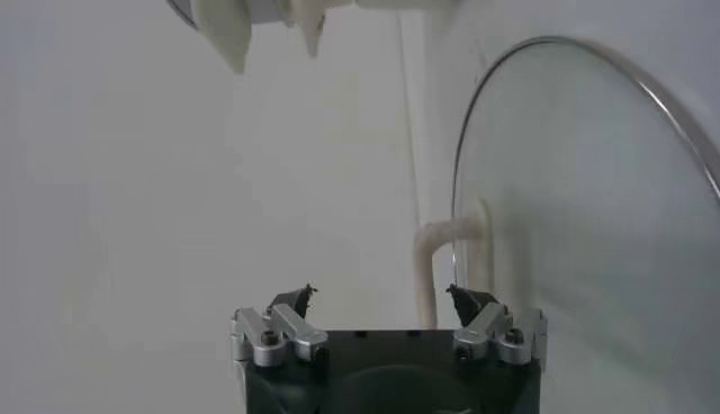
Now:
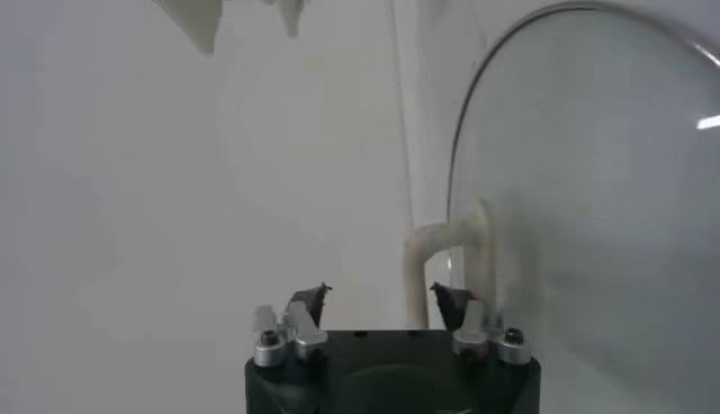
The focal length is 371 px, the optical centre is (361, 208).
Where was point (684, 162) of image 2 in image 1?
[641, 166]
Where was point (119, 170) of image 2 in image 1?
[141, 175]
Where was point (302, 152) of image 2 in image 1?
[312, 157]
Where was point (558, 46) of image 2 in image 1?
[547, 69]
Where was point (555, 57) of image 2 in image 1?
[544, 78]
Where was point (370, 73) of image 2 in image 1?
[377, 82]
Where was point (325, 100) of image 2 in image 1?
[335, 108]
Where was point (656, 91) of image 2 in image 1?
[620, 110]
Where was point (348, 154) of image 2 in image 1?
[356, 159]
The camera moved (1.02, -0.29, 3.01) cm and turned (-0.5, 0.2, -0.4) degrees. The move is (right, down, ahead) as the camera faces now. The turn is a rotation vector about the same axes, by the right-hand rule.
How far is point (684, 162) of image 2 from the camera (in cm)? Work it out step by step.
Same point in image 1: (641, 166)
Lens distortion: small
With the camera's turn undone = (641, 166) rotated by (0.5, -0.2, 0.4) degrees = (640, 165)
Disparity in x = 640 - 684 = -44 px
Pixels from centre = 640 - 361 = 279 px
Depth = (focal length * move right - pixels from centre * move ahead) / disparity = (371 * 1.02 - 279 * 3.01) / (-44) = (378.42 - 839.79) / (-44) = -461.37 / (-44) = 10.5 cm
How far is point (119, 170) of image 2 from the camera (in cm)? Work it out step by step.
Same point in image 1: (141, 175)
Lens distortion: small
With the camera's turn undone = (141, 175) rotated by (0.5, -0.2, 0.4) degrees = (139, 170)
Disparity in x = 139 - 119 = 20 px
Pixels from centre = 139 - 361 = -222 px
Depth = (focal length * move right - pixels from centre * move ahead) / disparity = (371 * 1.02 - (-222) * 3.01) / 20 = (378.42 - (-668.22)) / 20 = 1046.64 / 20 = 52.3 cm
